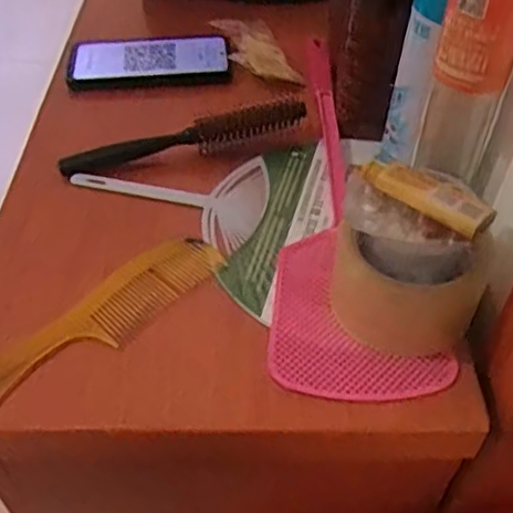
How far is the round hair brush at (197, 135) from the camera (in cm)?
55.4
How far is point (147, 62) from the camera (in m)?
0.66
